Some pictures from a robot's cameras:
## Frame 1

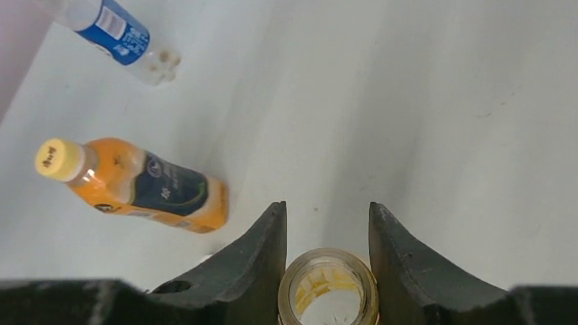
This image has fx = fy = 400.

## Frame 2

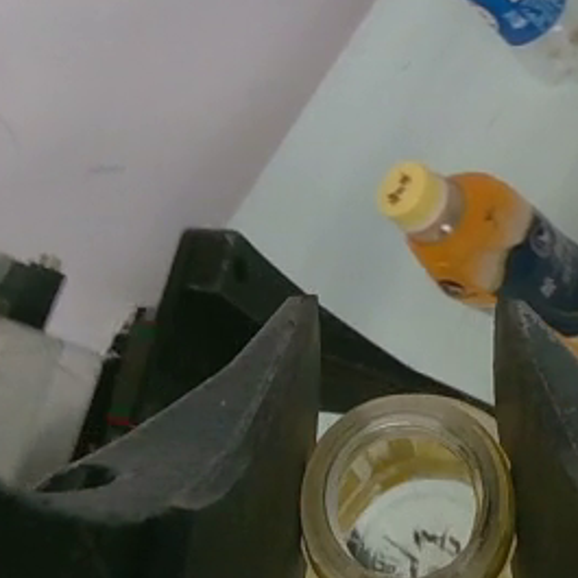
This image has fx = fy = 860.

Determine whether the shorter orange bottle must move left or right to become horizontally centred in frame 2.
Left.

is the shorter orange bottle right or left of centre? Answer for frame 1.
Left.

